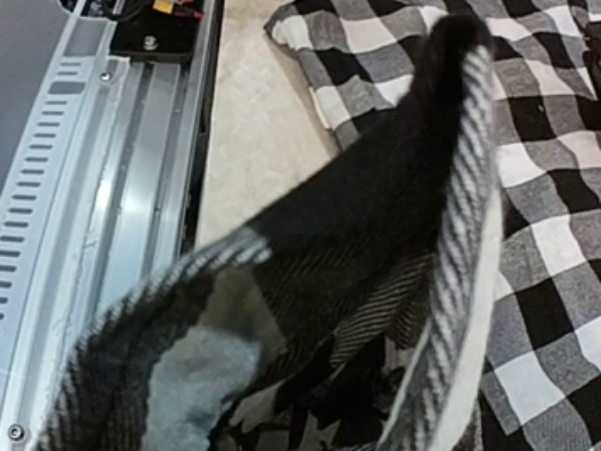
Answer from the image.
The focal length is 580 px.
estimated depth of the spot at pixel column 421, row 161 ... 6 centimeters
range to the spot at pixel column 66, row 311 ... 32 centimeters
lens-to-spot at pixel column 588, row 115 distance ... 46 centimeters
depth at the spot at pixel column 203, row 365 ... 7 centimeters
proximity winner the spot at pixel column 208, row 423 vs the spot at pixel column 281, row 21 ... the spot at pixel column 208, row 423
